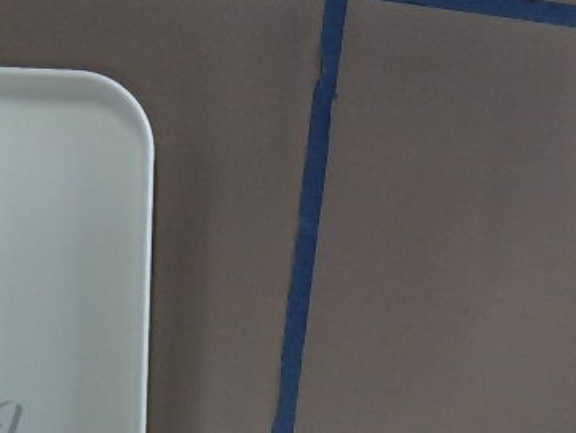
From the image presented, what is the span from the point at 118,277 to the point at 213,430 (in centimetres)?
8.4

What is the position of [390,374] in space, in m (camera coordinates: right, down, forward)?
(0.048, 0.075, 0.343)

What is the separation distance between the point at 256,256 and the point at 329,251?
3.4 cm

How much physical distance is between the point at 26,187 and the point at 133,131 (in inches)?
2.17

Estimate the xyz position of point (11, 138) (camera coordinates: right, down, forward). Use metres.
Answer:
(-0.125, -0.035, 0.349)

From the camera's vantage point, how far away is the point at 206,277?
34.6 cm

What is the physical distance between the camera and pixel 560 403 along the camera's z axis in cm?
34.1

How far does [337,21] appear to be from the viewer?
0.351 meters

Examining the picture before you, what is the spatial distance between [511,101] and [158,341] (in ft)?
0.657

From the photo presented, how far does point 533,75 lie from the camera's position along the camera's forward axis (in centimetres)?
34.8

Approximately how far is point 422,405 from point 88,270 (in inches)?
6.62

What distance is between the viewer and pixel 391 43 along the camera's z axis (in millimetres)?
350

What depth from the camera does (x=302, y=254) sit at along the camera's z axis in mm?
346

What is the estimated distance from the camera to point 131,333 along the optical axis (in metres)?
0.344

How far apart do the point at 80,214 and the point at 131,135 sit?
4.3 centimetres

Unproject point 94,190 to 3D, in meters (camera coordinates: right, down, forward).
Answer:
(-0.088, -0.011, 0.347)

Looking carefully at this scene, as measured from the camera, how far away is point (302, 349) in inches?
13.55

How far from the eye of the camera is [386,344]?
34.4 cm
